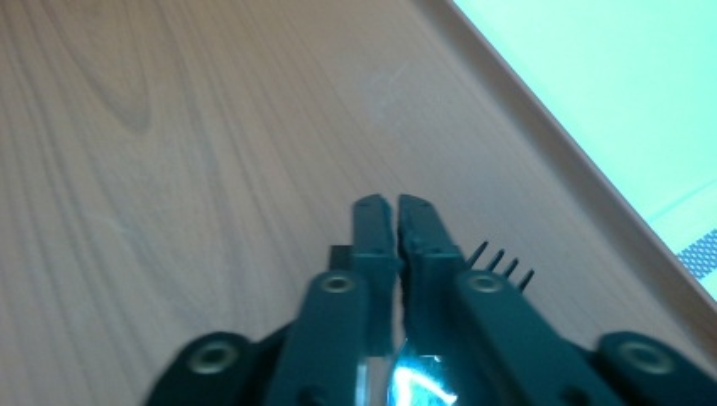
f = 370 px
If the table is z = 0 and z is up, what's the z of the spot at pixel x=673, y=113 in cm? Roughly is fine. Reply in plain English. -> Measured up from the table, the spot at pixel x=673, y=113 is at 0 cm.
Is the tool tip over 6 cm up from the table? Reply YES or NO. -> NO
